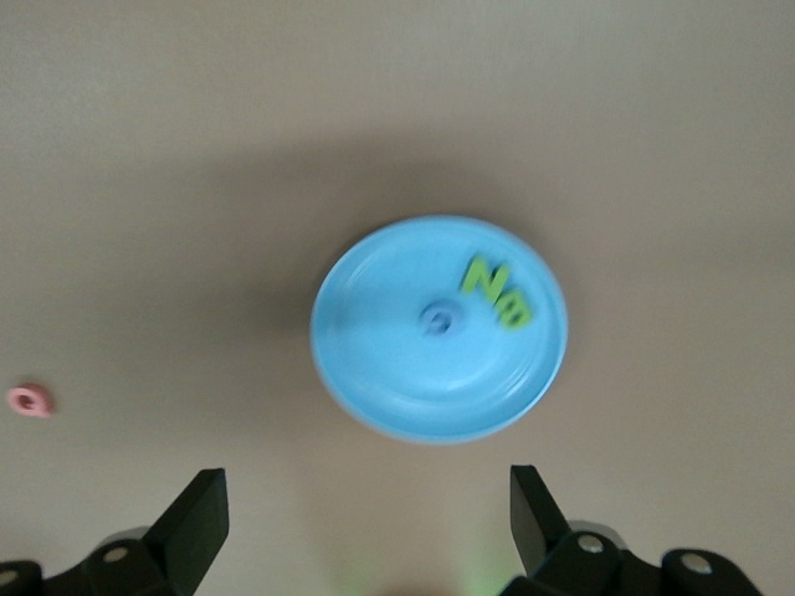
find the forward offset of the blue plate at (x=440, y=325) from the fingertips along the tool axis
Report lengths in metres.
0.229 metres.
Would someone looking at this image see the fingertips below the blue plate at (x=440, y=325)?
Yes.
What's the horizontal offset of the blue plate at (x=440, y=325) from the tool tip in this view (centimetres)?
Right by 4.5 centimetres.
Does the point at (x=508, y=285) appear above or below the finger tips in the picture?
Above.
